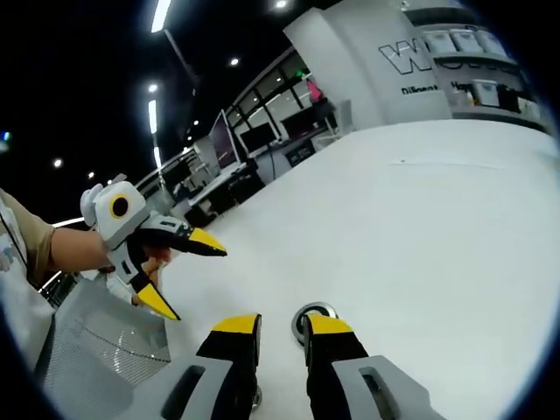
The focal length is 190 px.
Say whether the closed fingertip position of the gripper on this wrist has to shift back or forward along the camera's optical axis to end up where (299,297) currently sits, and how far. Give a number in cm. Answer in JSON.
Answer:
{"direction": "forward", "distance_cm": 7.3}

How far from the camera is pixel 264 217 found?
45.0cm

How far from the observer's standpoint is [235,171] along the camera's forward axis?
0.642m

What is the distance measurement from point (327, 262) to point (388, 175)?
0.837ft

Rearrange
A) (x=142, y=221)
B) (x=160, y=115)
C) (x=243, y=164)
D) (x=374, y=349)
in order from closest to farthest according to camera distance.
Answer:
(x=374, y=349), (x=142, y=221), (x=243, y=164), (x=160, y=115)

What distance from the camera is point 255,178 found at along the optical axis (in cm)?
84.2

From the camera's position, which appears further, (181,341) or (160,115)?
(160,115)

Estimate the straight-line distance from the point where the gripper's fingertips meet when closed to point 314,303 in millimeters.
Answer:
46

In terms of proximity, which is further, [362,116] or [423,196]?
[362,116]

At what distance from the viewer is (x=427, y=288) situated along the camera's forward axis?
12.6 centimetres

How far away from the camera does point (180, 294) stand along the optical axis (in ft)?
1.037

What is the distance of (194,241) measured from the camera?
19.1 centimetres

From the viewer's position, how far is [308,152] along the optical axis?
220.2 cm

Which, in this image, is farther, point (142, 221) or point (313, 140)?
point (313, 140)

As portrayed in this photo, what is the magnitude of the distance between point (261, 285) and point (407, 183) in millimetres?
309

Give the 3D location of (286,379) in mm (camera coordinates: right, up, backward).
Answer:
(4, -136, -118)

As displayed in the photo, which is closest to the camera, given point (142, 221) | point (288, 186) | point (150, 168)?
point (142, 221)

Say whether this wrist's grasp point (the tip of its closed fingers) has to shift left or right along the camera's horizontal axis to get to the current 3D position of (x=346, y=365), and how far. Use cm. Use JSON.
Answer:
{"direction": "right", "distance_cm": 1.9}

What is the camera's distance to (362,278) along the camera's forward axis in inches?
7.04

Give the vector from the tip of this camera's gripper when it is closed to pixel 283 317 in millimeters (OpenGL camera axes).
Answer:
(-3, -41, -58)

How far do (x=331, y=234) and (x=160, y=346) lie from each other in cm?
34.3

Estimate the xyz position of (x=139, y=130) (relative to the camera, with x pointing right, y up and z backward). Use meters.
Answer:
(-2.693, 1.731, -2.398)

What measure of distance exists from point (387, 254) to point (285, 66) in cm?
383.7

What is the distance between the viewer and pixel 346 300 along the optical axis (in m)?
0.166

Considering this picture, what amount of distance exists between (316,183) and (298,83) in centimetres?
337.7

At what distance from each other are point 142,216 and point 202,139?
496.2cm

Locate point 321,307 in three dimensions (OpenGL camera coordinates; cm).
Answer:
(3.6, -7.7, -15.3)
